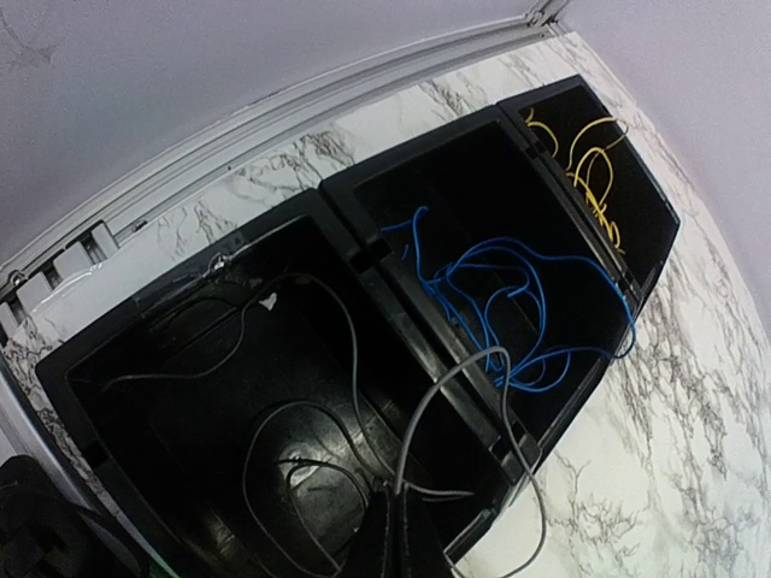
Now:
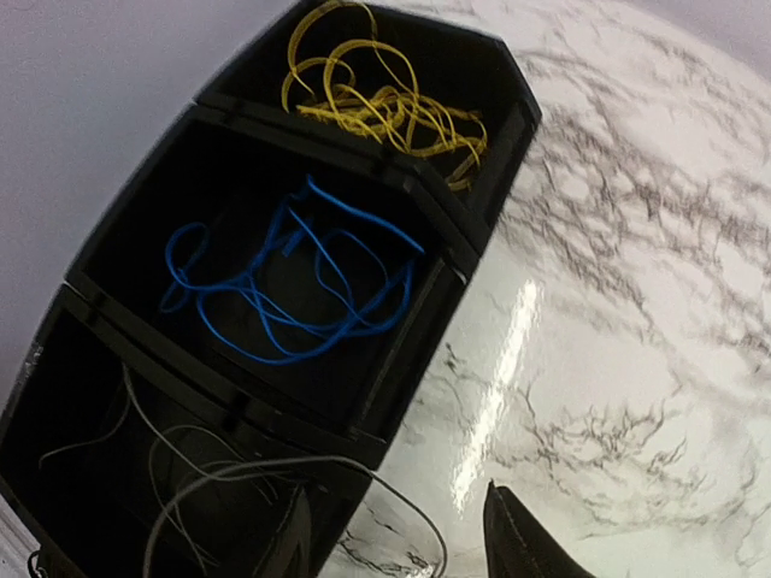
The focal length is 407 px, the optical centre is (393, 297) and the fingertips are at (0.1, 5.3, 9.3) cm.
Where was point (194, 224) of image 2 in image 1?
[426, 207]
